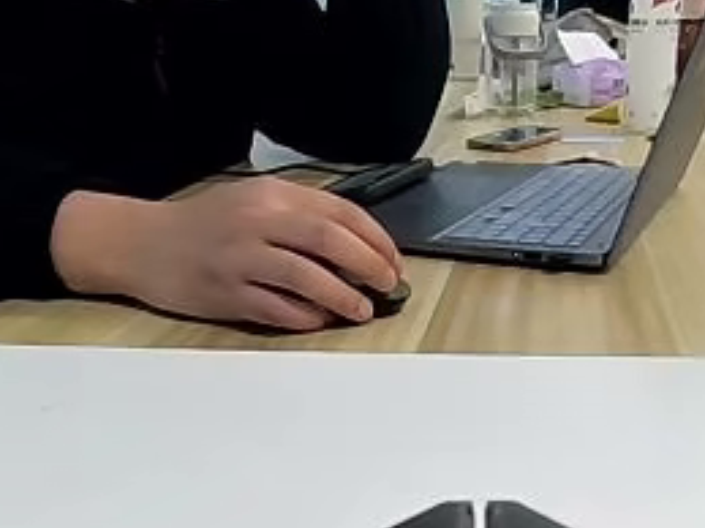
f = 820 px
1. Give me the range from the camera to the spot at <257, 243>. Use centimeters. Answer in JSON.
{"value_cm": 43.0}
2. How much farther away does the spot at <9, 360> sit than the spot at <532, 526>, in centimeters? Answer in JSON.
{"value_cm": 30.6}
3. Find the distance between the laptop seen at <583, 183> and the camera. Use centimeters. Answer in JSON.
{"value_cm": 66.5}
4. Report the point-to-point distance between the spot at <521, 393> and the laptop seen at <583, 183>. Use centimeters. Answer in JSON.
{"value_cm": 38.6}
